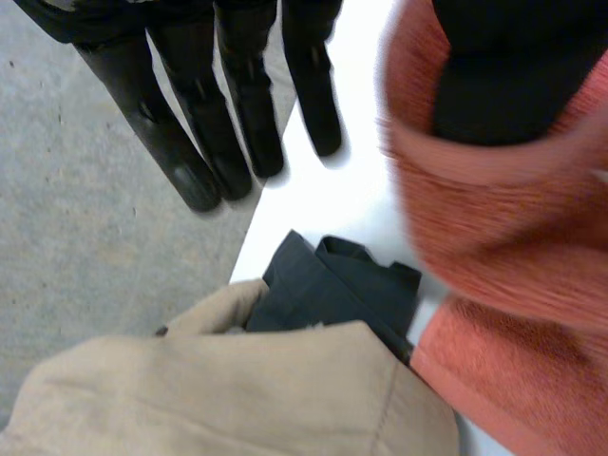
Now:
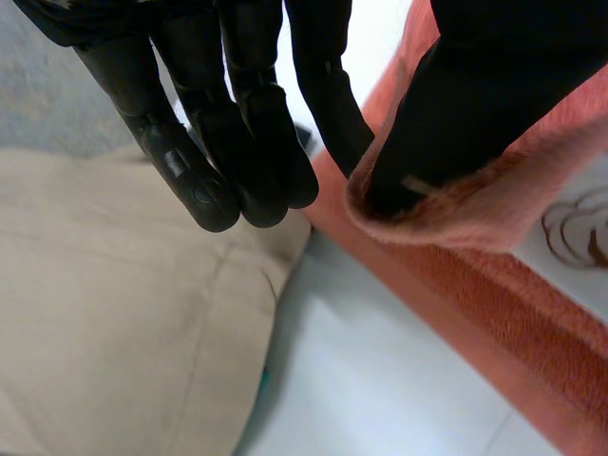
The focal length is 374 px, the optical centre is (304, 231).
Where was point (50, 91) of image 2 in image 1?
[139, 238]
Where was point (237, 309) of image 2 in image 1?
out of view
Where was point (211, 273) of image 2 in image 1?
out of view
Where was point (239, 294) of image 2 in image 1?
out of view
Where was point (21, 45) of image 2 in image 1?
[113, 204]
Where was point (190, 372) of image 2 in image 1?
out of view
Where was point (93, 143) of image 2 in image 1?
[180, 277]
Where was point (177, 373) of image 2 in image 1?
out of view
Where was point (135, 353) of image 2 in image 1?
out of view
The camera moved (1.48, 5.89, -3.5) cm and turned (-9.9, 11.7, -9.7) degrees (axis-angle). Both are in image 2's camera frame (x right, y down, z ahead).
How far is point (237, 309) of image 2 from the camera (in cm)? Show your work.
Match in image 1: out of view, so can't triangulate
Estimated depth: about 17.8 cm
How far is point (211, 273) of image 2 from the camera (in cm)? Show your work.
Match in image 1: out of view, so can't triangulate
Estimated depth: about 17.9 cm
